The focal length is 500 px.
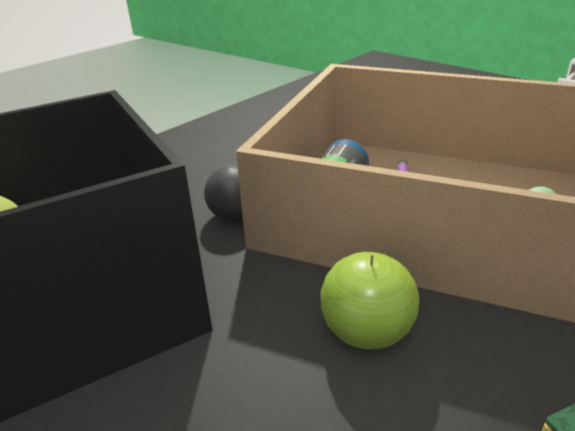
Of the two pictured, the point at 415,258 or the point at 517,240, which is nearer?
the point at 517,240

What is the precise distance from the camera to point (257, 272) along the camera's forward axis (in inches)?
20.57

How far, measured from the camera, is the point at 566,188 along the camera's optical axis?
63.5 cm

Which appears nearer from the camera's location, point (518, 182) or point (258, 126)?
point (518, 182)

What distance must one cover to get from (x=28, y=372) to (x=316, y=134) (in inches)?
17.81

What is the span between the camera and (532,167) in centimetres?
67.9

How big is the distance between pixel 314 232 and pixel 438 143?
11.90 inches

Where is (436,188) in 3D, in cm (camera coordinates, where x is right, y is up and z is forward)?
(12.8, 2.4, 43.1)

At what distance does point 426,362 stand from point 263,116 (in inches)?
22.58

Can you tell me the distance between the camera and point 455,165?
695mm

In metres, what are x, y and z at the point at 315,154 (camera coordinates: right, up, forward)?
(0.040, 0.085, 0.699)

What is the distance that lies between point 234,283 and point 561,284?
0.303 meters

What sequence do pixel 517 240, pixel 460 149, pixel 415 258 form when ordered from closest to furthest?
pixel 517 240
pixel 415 258
pixel 460 149

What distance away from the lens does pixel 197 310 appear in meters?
0.434

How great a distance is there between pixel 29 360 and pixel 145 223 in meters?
0.135

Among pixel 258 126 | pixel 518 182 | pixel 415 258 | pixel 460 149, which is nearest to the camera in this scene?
pixel 415 258

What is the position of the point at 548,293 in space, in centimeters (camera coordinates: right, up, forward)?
(23.1, -6.9, 44.2)

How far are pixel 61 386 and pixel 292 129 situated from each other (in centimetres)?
36.3

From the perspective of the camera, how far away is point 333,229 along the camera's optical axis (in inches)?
19.57

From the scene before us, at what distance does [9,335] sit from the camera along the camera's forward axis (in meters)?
0.354

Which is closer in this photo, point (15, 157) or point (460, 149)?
point (15, 157)

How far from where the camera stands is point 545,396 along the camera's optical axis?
38.5 cm

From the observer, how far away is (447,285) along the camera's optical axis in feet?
1.573
